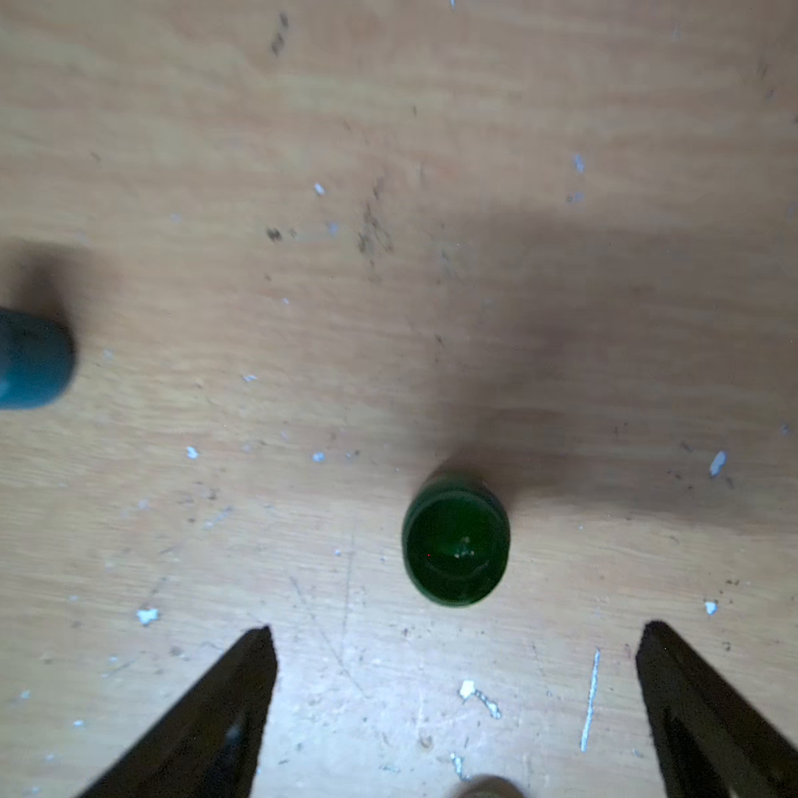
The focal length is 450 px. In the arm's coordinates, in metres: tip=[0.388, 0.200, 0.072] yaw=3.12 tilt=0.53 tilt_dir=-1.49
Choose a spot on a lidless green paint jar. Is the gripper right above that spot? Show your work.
Lidless green paint jar: pixel (457, 517)
Where the gripper would land: (453, 599)
Gap right in the image ≈ 0.001 m
Gap up in the image ≈ 0.021 m
Image right, in the arm's axes = (cos(yaw), sin(yaw)) = (cos(3.12), sin(3.12)) = (-1.000, 0.022)
Image up, in the arm's axes = (-sin(yaw), cos(yaw)) = (-0.022, -1.000)
Move = gap right × image right + gap up × image up = 0.001 × (-1.000, 0.022) + 0.021 × (-0.022, -1.000) = (-0.001, -0.021) m
Target = tip + move = (0.388, 0.200) + (-0.001, -0.021) = (0.387, 0.179) m
Length of the move = √((-0.001)² + (-0.021)²) = 0.021 m
Lined up (within 0.02 m)? 0.021 ≥ 0.02, so no
